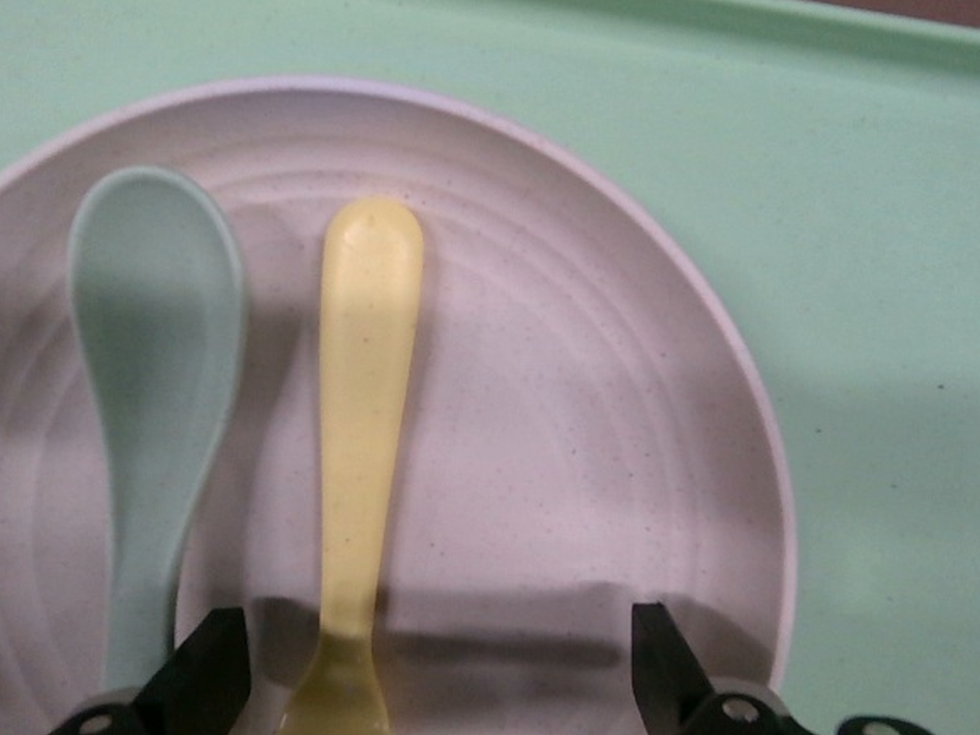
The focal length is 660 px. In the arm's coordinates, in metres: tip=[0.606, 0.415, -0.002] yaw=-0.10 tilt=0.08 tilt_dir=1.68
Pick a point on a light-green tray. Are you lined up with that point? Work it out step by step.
Light-green tray: pixel (827, 152)
Where the gripper would land: (441, 617)
Gap right in the picture ≈ 0.092 m
Gap up in the picture ≈ 0.112 m
Picture right, in the arm's axes = (cos(yaw), sin(yaw)) = (cos(-0.10), sin(-0.10)) = (0.995, -0.100)
Picture up, in the arm's axes = (-sin(yaw), cos(yaw)) = (0.100, 0.995)
Move = gap right × picture right + gap up × picture up = 0.092 × (0.995, -0.100) + 0.112 × (0.100, 0.995) = (0.103, 0.102) m
New position = tip + move = (0.606, 0.415) + (0.103, 0.102) = (0.709, 0.517) m
Length of the move = √(0.103² + 0.102²) = 0.145 m
Lined up (within 0.02 m)? 0.145 ≥ 0.02, so no
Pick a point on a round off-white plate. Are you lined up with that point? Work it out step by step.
Round off-white plate: pixel (590, 468)
Where the gripper would land: (441, 617)
Gap right in the picture ≈ 0.036 m
Gap up in the picture ≈ 0.039 m
Picture right, in the arm's axes = (cos(yaw), sin(yaw)) = (cos(-0.10), sin(-0.10)) = (0.995, -0.100)
Picture up, in the arm's axes = (-sin(yaw), cos(yaw)) = (0.100, 0.995)
Move = gap right × picture right + gap up × picture up = 0.036 × (0.995, -0.100) + 0.039 × (0.100, 0.995) = (0.040, 0.035) m
New position = tip + move = (0.606, 0.415) + (0.040, 0.035) = (0.646, 0.450) m
Length of the move = √(0.040² + 0.035²) = 0.053 m
Lined up (within 0.02 m)? 0.053 ≥ 0.02, so no
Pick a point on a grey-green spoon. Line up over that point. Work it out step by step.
Grey-green spoon: pixel (159, 301)
Where the gripper would land: (441, 617)
Gap right in the picture ≈ -0.054 m
Gap up in the picture ≈ 0.078 m
Picture right, in the arm's axes = (cos(yaw), sin(yaw)) = (cos(-0.10), sin(-0.10)) = (0.995, -0.100)
Picture up, in the arm's axes = (-sin(yaw), cos(yaw)) = (0.100, 0.995)
Move = gap right × picture right + gap up × picture up = -0.054 × (0.995, -0.100) + 0.078 × (0.100, 0.995) = (-0.046, 0.083) m
New position = tip + move = (0.606, 0.415) + (-0.046, 0.083) = (0.560, 0.498) m
Length of the move = √((-0.046)² + 0.083²) = 0.095 m
Lined up to begin with (within 0.02 m)? 0.095 ≥ 0.02, so no
